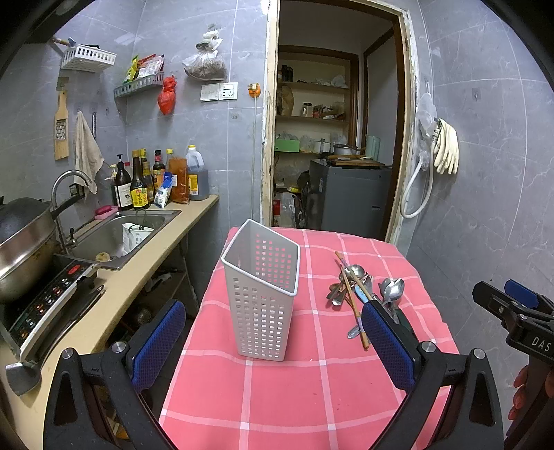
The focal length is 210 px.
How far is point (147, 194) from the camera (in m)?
0.806
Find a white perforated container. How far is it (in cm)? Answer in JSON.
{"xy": [260, 261], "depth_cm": 32.6}
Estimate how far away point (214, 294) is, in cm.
37.8
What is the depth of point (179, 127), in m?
0.842
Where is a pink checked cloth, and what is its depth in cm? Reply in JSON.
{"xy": [331, 396], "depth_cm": 22.2}
